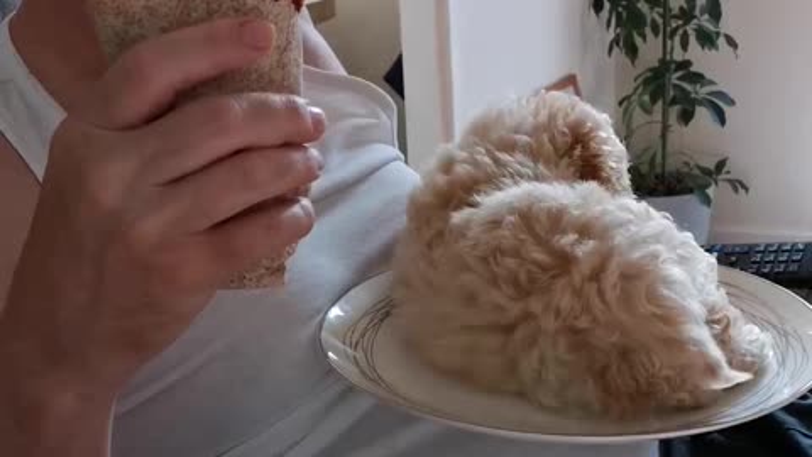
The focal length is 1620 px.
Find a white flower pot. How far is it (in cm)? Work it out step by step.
Location: (685, 214)
Edges: (643, 198), (709, 229)
Size in the image = sqrt((709 - 643)**2 + (229 - 198)**2) = 73 px
True size ~ 11.8 cm
Distance = focal length * true size / size in the image = 1620 * 11.8 / 73 = 261.9 cm
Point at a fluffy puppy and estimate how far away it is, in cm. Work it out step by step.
Location: (562, 273)
Edges: (427, 175), (724, 388)
Size in the image = sqrt((724 - 427)**2 + (388 - 175)**2) = 365 px
True size ~ 20.2 cm
Distance = focal length * true size / size in the image = 1620 * 20.2 / 365 = 89.7 cm
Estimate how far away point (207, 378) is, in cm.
96.8
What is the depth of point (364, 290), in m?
1.015
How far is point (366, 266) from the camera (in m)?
1.055
